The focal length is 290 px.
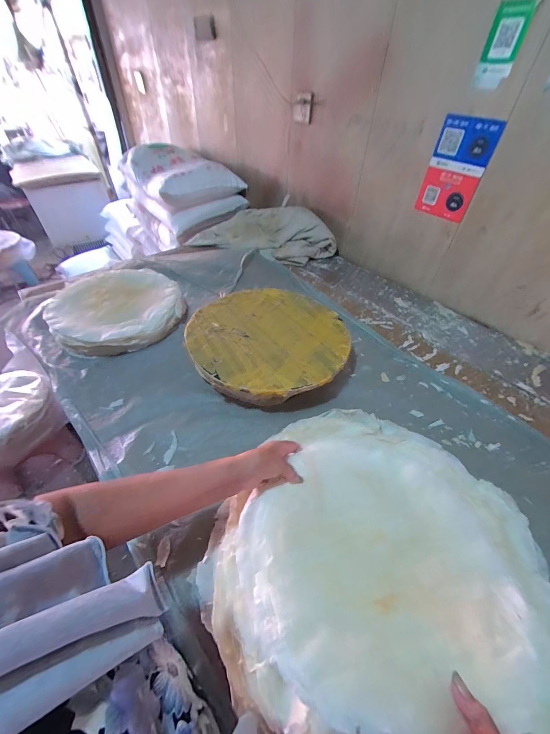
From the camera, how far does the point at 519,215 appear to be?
0.78 meters

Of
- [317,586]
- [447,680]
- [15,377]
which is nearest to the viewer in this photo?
[447,680]

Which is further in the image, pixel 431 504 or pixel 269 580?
pixel 431 504

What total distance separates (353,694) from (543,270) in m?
1.01

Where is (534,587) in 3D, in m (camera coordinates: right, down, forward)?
(0.385, 0.326, 0.431)

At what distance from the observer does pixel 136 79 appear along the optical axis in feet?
6.43

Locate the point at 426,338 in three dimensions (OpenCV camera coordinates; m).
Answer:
(0.467, -0.087, 0.896)

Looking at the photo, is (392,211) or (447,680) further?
(392,211)

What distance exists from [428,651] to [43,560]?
40.7 centimetres

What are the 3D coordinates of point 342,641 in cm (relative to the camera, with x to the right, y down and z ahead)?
(7.9, 32.3, 34.4)

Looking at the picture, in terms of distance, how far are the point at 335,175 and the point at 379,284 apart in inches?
20.59

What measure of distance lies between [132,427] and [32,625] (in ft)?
1.67

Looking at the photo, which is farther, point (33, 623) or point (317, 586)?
point (317, 586)

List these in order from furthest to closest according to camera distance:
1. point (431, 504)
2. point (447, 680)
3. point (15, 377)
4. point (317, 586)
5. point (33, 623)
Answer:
point (15, 377), point (431, 504), point (317, 586), point (447, 680), point (33, 623)

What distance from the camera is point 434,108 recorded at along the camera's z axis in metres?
0.82

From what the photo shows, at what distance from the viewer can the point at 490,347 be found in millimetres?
885

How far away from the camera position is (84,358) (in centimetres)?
80.2

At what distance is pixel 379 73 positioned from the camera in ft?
3.06

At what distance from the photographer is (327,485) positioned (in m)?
0.49

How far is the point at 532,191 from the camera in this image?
74.1 cm

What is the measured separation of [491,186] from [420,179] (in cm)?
21.9

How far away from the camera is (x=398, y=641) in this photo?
34.2 cm

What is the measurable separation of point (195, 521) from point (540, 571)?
56.1 cm
